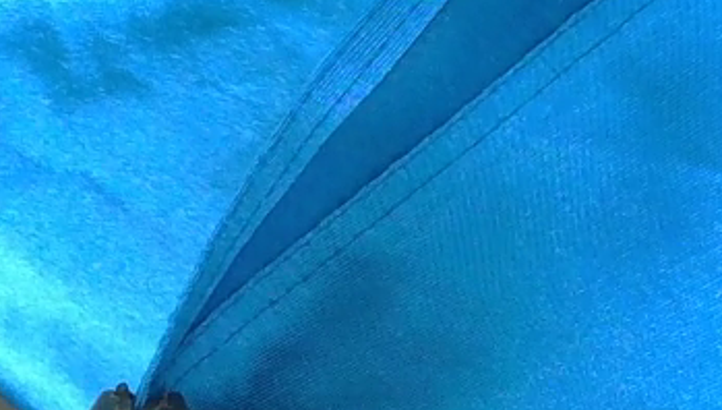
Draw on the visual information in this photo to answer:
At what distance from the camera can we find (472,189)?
0.176 meters

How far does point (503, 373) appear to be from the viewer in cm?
18.0

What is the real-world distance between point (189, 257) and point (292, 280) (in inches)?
1.48

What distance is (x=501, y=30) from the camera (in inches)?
6.67

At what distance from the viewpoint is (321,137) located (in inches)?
7.10

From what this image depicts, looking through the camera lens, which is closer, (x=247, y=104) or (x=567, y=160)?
(x=567, y=160)

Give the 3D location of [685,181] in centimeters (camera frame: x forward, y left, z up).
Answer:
(16.5, -5.3, 0.3)

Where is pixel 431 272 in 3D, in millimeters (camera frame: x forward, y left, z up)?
(180, -13, -13)

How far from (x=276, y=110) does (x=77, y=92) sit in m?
0.054

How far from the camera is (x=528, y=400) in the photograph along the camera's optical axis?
17.9 cm

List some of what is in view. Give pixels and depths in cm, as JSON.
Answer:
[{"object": "napkin", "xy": [592, 214], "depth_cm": 17.1}]

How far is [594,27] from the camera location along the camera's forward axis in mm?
165

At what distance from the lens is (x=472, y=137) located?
17.4 cm

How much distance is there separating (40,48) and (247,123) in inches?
2.31

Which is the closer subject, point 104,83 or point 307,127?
point 307,127

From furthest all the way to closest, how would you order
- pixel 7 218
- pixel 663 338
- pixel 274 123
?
pixel 7 218, pixel 274 123, pixel 663 338

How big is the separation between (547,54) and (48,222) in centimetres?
12.9

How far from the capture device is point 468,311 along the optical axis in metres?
0.179
